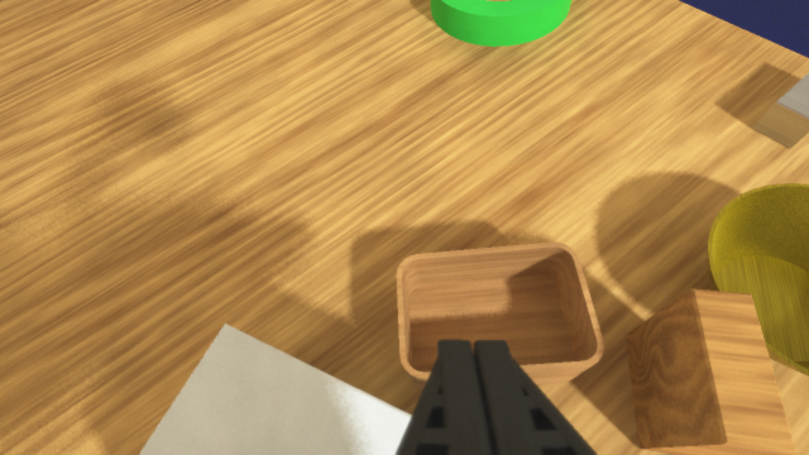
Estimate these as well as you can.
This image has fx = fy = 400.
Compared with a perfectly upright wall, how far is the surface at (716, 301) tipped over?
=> 90°
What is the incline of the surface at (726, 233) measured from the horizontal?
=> 62°
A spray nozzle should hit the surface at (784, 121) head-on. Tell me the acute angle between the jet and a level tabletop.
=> 0°
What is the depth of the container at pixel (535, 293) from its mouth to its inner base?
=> 3.4 cm
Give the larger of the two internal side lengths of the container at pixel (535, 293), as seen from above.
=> 7.6 cm
